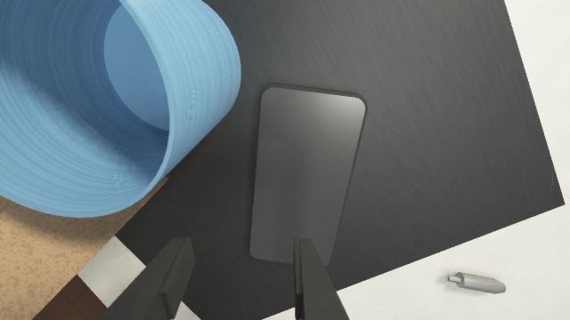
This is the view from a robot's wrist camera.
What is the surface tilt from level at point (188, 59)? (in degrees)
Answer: 90°
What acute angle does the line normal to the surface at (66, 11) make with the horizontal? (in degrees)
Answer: 1°
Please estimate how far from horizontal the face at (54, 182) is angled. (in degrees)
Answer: 90°
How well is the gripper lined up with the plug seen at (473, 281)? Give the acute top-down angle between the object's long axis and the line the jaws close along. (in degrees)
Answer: 9°
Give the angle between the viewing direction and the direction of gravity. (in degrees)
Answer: 24°
